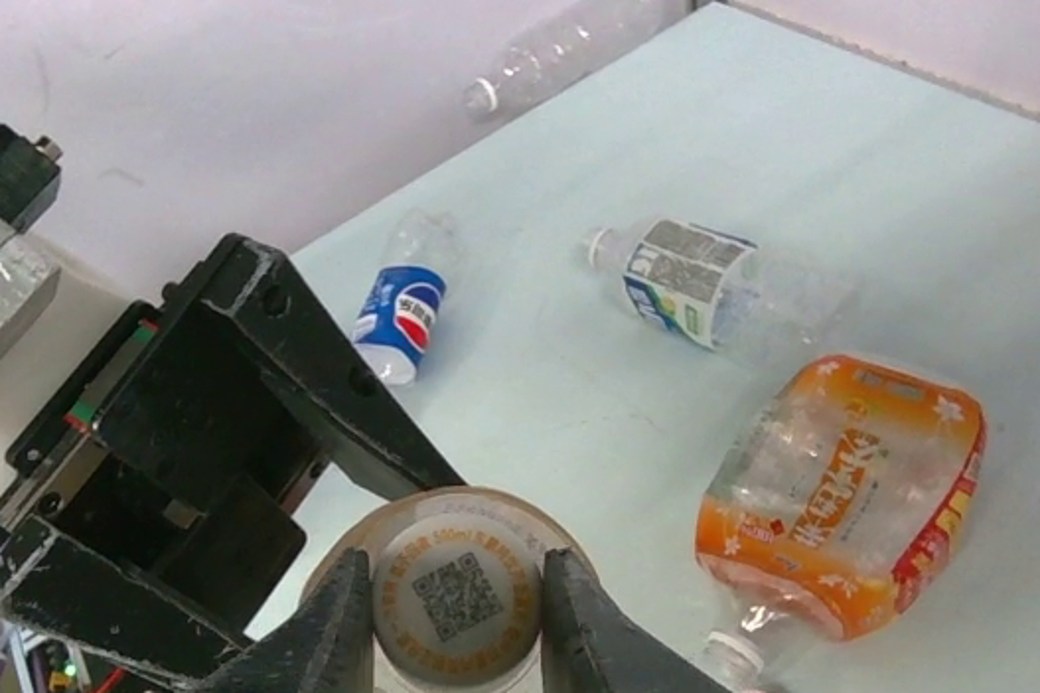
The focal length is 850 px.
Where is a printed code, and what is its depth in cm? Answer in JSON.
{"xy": [454, 589], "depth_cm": 13.7}
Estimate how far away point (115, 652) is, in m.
0.19
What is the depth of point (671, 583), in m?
0.49
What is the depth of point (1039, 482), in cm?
46.8
